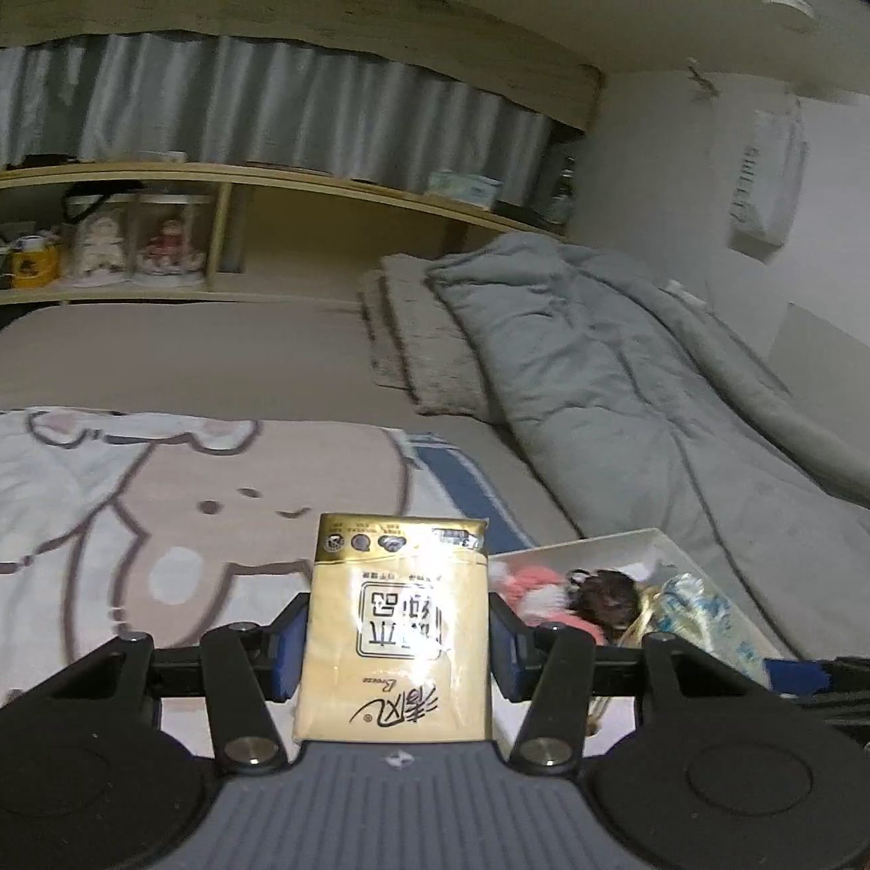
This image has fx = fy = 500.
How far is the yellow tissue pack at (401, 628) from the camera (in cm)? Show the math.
True size ≈ 4.7 cm
Endpoints: (307, 627), (489, 630)
Size in pixels = √((489 - 307)² + (630 - 627)²) = 182 px
Distance = focal length × true size / size in pixels = 500 × 4.7 / 182 = 12.9 cm
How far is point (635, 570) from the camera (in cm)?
52.5
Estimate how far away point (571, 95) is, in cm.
113.8
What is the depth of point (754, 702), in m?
0.06
